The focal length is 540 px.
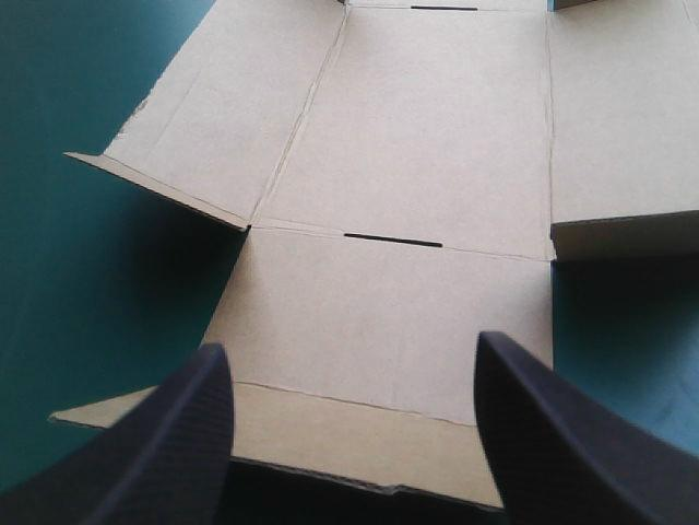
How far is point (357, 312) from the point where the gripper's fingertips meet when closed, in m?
0.175

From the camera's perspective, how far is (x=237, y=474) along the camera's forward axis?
24.5 centimetres

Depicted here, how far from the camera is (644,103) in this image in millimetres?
377

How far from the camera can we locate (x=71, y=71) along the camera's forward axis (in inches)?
19.00

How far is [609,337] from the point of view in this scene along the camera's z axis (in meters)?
0.272

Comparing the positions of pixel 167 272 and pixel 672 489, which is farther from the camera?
pixel 167 272

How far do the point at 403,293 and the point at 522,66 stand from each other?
23.3cm

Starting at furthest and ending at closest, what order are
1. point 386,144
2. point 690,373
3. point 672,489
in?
point 386,144 > point 690,373 > point 672,489

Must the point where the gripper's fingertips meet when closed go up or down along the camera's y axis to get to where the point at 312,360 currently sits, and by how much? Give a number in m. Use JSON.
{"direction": "down", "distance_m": 0.033}

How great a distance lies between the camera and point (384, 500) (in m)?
0.233

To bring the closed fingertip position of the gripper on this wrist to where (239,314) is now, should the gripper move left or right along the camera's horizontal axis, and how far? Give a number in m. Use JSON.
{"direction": "left", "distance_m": 0.060}

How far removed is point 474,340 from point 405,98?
0.210 metres

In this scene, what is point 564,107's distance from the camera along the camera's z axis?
38.6 centimetres

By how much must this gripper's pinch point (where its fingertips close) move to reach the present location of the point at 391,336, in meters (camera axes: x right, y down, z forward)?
(0.023, 0.021, 0.162)

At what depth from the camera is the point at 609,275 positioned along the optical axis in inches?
11.58

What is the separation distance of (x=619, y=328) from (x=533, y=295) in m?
0.043

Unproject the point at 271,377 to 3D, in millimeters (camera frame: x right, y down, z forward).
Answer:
(-37, 72, 274)

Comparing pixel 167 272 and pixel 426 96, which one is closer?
pixel 167 272

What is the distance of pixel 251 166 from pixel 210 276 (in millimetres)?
88

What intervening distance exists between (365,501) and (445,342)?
85mm

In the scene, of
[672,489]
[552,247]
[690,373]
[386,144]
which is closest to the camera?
[672,489]

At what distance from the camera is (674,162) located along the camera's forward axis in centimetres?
34.1

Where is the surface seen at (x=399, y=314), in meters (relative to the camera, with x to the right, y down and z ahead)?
(0.029, 0.042, 0.290)

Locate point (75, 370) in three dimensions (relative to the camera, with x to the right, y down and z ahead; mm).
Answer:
(-143, 71, 289)

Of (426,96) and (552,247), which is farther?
(426,96)

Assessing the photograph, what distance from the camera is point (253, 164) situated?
1.219 feet

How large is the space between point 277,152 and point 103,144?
0.138 metres
